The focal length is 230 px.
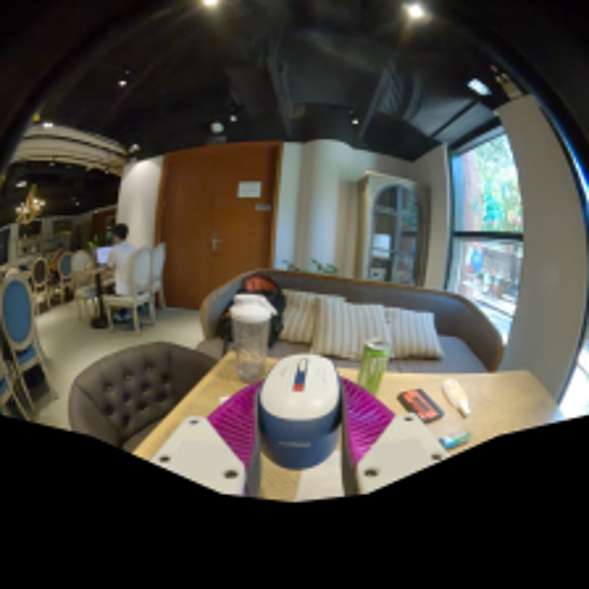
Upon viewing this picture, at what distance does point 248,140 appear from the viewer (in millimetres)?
2810

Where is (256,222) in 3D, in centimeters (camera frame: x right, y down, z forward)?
(-53.5, -99.6, 305.6)

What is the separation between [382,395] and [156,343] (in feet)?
2.590

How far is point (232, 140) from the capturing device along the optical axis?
280.1 centimetres

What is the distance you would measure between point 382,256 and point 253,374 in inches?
93.49

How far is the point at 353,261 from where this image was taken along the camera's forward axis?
2957 mm

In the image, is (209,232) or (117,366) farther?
(209,232)

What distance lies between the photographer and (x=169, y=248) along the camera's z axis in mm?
3114

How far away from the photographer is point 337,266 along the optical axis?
2924 mm

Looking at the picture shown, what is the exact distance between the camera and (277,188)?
9.450ft

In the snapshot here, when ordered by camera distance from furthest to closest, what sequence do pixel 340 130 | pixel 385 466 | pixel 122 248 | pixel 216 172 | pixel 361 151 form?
pixel 216 172 → pixel 361 151 → pixel 340 130 → pixel 122 248 → pixel 385 466

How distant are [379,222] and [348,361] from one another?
1.963 meters

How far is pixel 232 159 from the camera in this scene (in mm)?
2898

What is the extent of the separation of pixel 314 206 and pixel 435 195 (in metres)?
1.555

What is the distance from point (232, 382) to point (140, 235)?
3502mm

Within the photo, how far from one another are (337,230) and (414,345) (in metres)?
2.046

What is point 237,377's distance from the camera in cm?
56.0

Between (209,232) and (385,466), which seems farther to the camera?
(209,232)

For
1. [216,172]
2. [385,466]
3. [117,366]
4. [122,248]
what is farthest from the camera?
[216,172]

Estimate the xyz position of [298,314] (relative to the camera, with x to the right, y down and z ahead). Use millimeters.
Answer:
(21, 125, 1425)

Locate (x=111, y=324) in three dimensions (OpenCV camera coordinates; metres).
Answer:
(-2.248, 0.377, 2.120)

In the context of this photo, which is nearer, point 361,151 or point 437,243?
point 437,243

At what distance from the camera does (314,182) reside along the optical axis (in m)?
2.699
